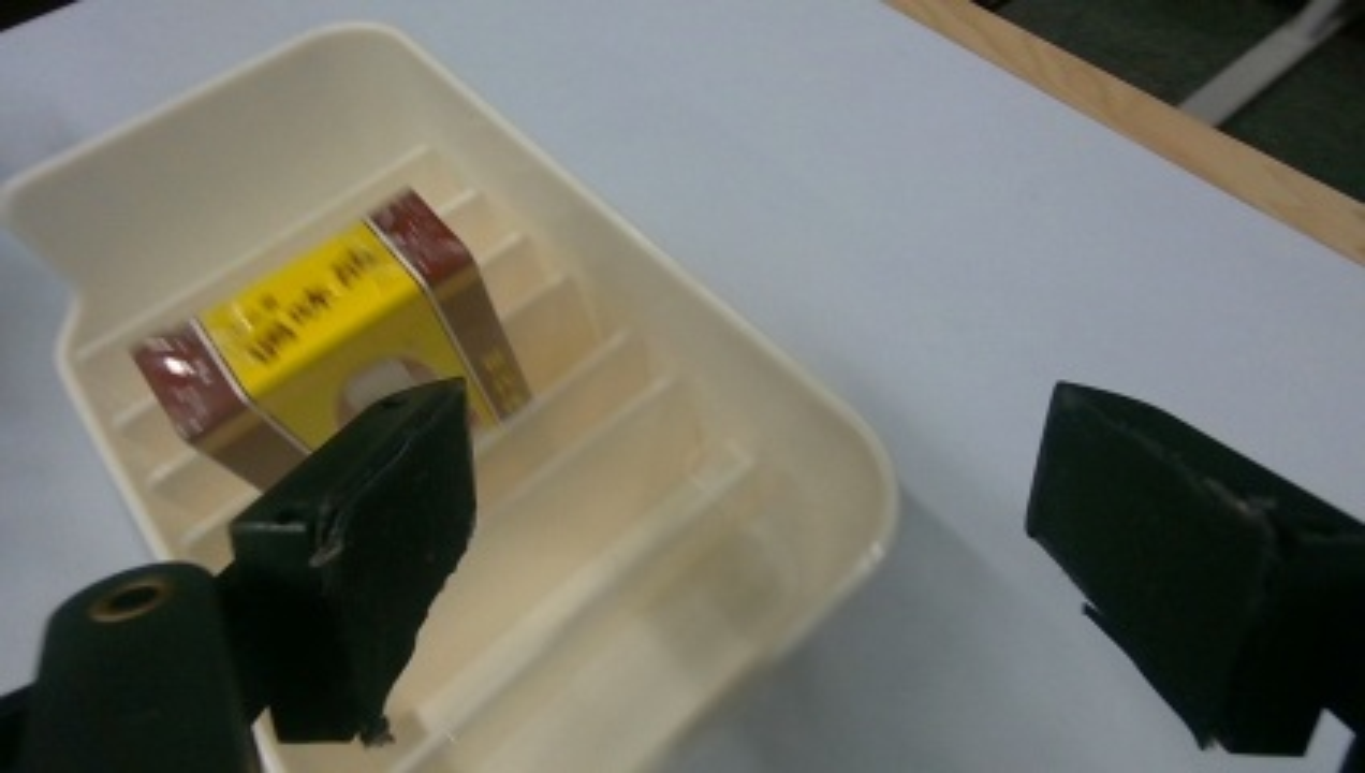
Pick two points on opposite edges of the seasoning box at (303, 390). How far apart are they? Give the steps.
True span ≈ 5.8 cm
Endpoints: (200, 449), (486, 286)
Span in the image = √((486 − 200)² + (449 − 286)²) = 329 px
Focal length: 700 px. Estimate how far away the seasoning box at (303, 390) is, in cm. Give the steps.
Depth = focal length × true span ÷ span in the image = 700 × 5.8 ÷ 329 = 12.3 cm
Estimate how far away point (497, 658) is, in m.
0.216
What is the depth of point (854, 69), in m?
0.347
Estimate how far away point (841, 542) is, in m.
0.165
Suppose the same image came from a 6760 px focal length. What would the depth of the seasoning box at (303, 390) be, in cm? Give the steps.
Depth = focal length × true span ÷ span in the image = 6760 × 5.8 ÷ 329 = 119.2 cm
